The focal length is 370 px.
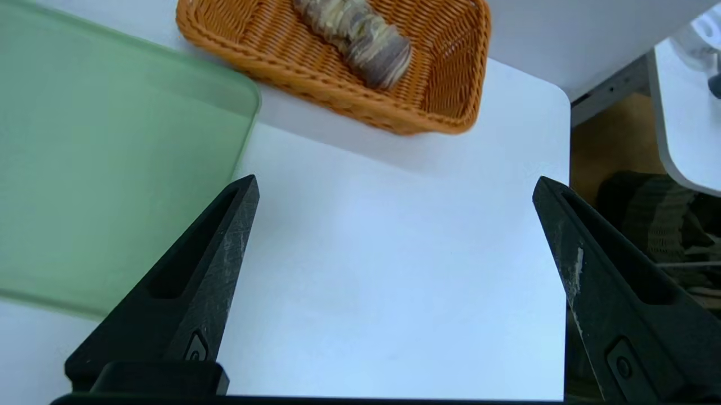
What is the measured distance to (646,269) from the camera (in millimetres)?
79

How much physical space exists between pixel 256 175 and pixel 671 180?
134.3 centimetres

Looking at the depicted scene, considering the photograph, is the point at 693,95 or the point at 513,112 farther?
the point at 693,95

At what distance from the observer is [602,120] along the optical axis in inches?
61.55

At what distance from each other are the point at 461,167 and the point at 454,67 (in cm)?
11.7

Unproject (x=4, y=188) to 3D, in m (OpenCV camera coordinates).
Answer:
(-0.313, -0.014, 0.316)

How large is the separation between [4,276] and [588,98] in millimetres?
1000

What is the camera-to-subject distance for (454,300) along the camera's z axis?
1.299 ft

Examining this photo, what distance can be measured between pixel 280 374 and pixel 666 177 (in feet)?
4.652

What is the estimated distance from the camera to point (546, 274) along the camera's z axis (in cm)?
43.6

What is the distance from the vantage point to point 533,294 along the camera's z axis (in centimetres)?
42.4

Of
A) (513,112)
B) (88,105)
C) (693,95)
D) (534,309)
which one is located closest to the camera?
(88,105)

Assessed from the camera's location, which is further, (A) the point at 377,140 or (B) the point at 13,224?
(A) the point at 377,140

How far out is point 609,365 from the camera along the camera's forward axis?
79 millimetres

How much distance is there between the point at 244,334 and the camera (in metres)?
0.333

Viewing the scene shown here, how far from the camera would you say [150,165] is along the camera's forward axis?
13.91 inches

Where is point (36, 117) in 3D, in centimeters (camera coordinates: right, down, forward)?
(-30.6, -8.2, 33.9)

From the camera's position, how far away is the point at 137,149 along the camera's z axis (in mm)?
355

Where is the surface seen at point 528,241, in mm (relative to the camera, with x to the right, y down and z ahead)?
(201, 44, 444)

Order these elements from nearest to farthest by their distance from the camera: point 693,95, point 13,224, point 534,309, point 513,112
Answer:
point 13,224 → point 534,309 → point 513,112 → point 693,95

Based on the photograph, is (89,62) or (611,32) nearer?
(89,62)

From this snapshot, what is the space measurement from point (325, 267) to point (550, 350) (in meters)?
0.271

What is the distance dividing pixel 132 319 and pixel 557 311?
46.0 centimetres
